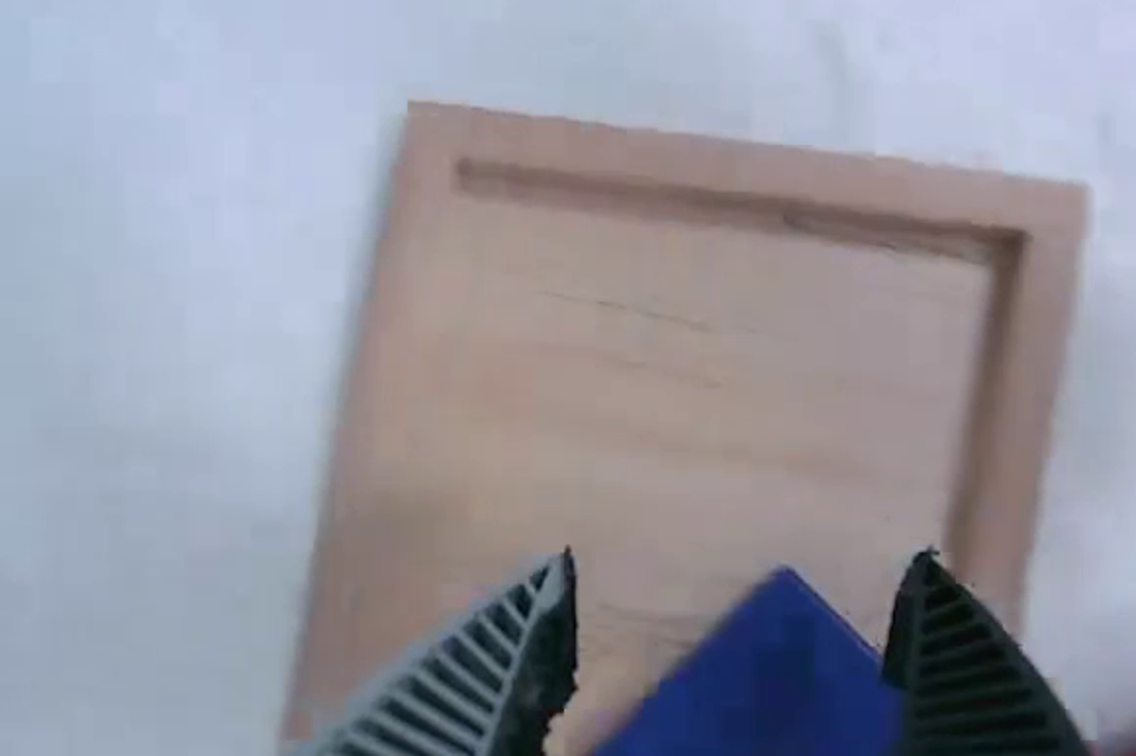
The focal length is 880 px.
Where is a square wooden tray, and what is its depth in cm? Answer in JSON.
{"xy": [745, 153], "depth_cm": 16.1}
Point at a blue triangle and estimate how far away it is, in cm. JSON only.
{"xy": [764, 709], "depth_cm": 15.1}
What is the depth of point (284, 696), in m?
0.15
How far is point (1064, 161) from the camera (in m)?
0.16
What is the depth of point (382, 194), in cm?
16.2
